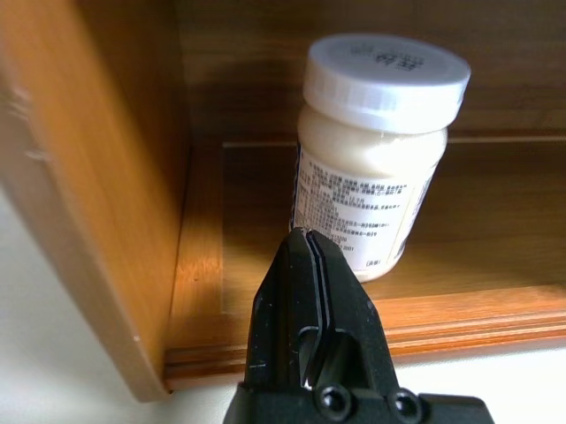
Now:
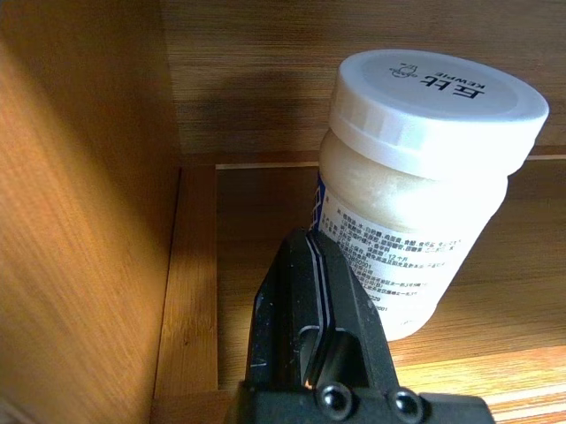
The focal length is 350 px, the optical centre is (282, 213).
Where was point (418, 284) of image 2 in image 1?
[377, 225]
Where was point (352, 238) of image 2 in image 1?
[321, 186]
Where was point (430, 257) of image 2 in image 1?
[382, 199]
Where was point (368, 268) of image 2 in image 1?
[334, 210]
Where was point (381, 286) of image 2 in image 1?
[346, 227]
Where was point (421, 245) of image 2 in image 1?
[373, 187]
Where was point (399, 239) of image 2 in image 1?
[355, 183]
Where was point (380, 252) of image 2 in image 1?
[342, 195]
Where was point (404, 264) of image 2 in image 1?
[362, 205]
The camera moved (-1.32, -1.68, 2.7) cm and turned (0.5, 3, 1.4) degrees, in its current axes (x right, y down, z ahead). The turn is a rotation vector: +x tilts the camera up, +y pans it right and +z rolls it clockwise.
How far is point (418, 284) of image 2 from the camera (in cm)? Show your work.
Match in image 1: (377, 225)
Lens distortion: small
Corrected for the turn = (377, 225) rotated by (-0.5, -3, -1.4) degrees = (358, 226)
Disparity in x = 358 − 418 = -60 px
Pixels from centre = 358 − 282 = 76 px
Depth = (focal length × move right − pixels from centre × move ahead) ÷ disparity = (350 × (-1.32) − 76 × 2.7) ÷ (-60) = (-462 − 205.2) ÷ (-60) = -667.2 ÷ (-60) = 11.1 cm
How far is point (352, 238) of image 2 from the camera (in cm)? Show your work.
Match in image 1: (321, 186)
Lens distortion: small
Corrected for the turn = (321, 186) rotated by (-0.5, -3, -1.4) degrees = (302, 188)
Disparity in x = 302 − 352 = -50 px
Pixels from centre = 302 − 282 = 20 px
Depth = (focal length × move right − pixels from centre × move ahead) ÷ disparity = (350 × (-1.32) − 20 × 2.7) ÷ (-50) = (-462 − 54) ÷ (-50) = -516 ÷ (-50) = 10.3 cm
